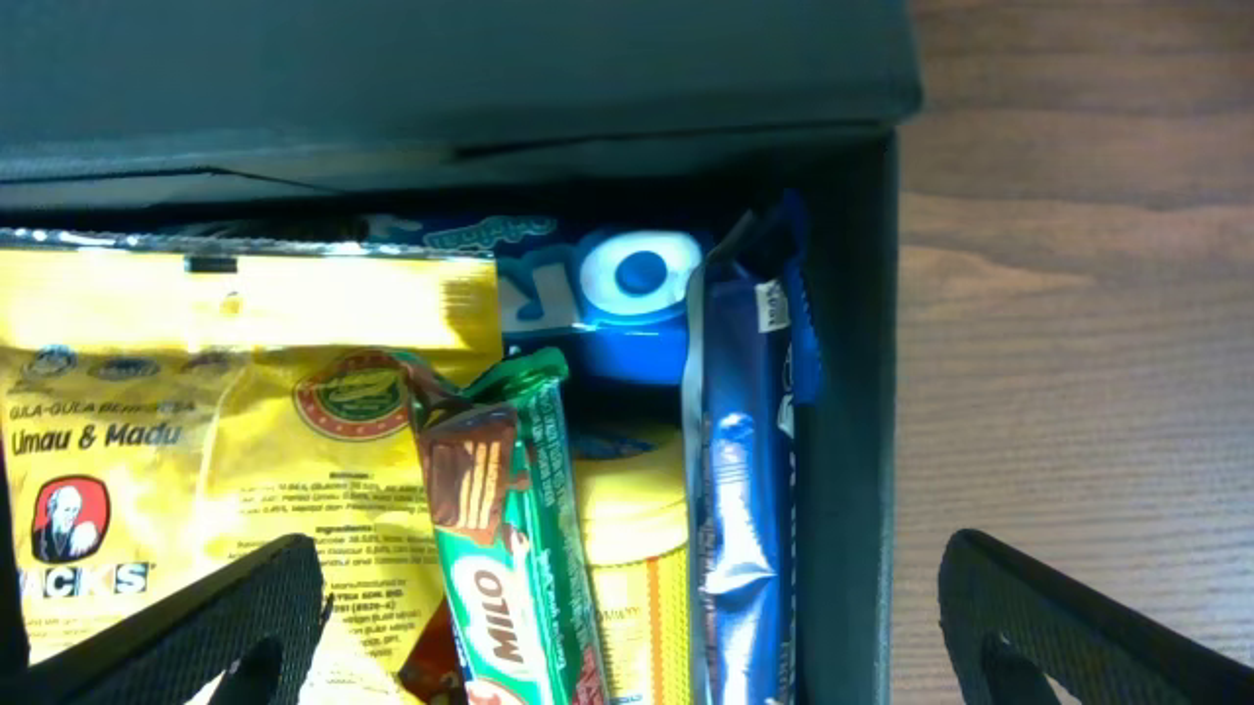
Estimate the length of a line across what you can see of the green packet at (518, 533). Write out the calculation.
True size ≈ 2.7 cm
Edges: (438, 543), (576, 526)
Size in pixels = sqrt((576 - 438)^2 + (543 - 526)^2) = 139 px
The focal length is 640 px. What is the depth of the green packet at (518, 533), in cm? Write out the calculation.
Distance from the camera = focal length * true size / size in pixels = 640 * 2.7 / 139 = 12.4 cm
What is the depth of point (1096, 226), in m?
0.185
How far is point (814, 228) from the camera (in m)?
0.150
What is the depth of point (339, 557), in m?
0.122
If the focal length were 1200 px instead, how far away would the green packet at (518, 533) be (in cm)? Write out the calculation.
Distance from the camera = focal length * true size / size in pixels = 1200 * 2.7 / 139 = 23.3 cm
